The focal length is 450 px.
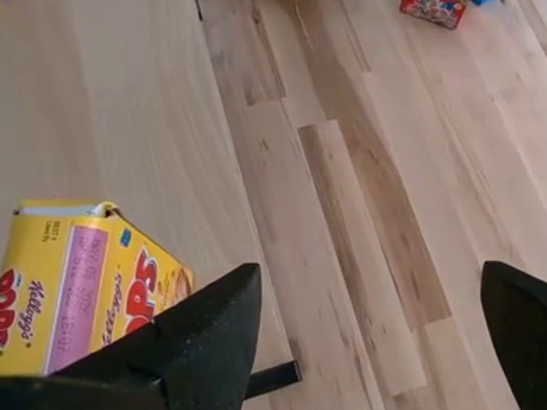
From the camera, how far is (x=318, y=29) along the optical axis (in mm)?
530

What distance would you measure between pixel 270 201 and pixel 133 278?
273 mm

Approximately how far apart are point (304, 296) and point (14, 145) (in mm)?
259

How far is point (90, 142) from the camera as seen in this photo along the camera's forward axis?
1.068 ft

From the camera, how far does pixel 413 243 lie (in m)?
0.437

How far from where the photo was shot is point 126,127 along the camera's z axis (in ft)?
1.076

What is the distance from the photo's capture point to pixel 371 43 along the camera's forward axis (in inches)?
20.45

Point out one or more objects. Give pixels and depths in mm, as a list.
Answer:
- pale shelf board (48,134): 329 mm

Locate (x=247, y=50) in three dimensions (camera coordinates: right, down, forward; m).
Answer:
(-0.028, -0.176, 0.525)

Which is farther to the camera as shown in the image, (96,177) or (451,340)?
(451,340)

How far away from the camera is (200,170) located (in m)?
0.314

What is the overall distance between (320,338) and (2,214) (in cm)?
26.5

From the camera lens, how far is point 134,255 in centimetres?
19.8

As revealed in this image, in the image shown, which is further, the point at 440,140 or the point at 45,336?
the point at 440,140

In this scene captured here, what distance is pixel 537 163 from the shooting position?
1.495 feet

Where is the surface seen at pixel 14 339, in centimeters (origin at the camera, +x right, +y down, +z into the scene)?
(-8.1, 4.3, 15.5)

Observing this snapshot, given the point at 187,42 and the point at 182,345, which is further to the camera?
the point at 187,42

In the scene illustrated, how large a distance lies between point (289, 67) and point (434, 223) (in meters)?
0.238
